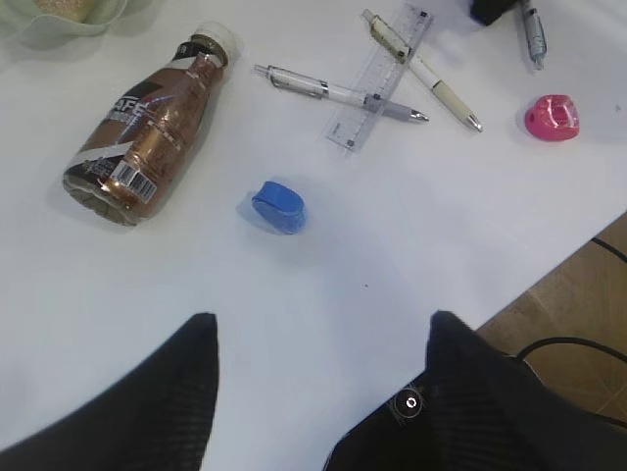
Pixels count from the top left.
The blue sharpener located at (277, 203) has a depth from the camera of 12.9 inches.
